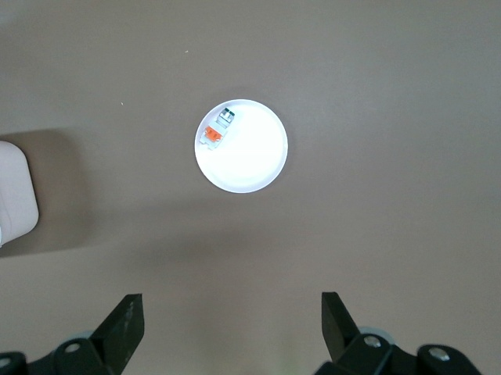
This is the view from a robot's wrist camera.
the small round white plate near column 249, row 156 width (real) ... 184 millimeters.
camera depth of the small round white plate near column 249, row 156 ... 617 millimeters.
